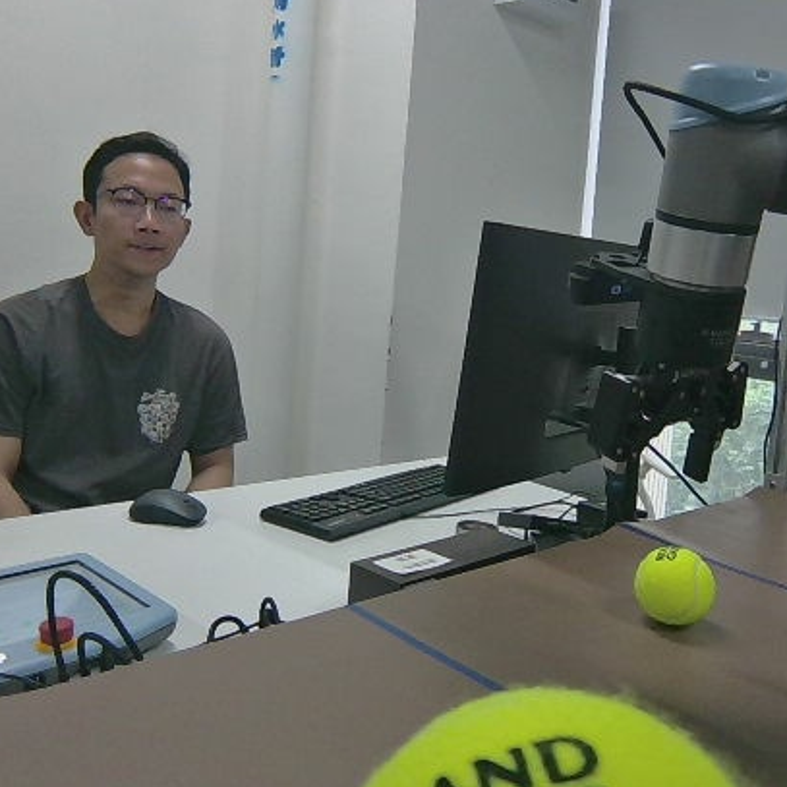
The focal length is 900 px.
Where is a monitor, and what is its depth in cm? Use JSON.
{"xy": [530, 370], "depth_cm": 109.2}
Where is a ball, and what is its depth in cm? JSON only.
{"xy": [673, 582], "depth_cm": 77.1}
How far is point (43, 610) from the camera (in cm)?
87.5
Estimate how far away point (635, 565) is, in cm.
93.5
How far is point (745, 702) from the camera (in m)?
0.658
